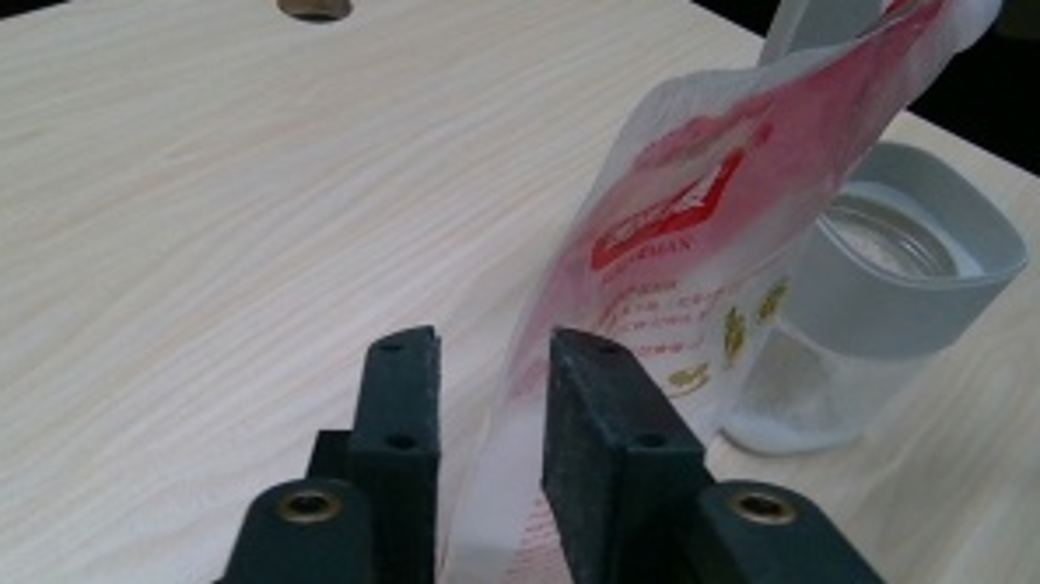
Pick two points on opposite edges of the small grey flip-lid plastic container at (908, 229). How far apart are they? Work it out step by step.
True size: about 12.3 cm
Opposite edges: (755, 448), (968, 183)
Apparent size = sqrt((968 - 755)^2 + (448 - 183)^2) = 340 px
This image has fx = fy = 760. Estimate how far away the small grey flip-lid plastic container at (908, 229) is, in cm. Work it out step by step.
Distance = focal length * true size / apparent size = 760 * 12.3 / 340 = 27.5 cm
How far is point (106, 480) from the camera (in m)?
0.272
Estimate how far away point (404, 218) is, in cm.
38.0
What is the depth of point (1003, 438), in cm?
33.9
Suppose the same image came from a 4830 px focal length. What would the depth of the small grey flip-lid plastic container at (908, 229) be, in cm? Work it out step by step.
Distance = focal length * true size / apparent size = 4830 * 12.3 / 340 = 174.7 cm
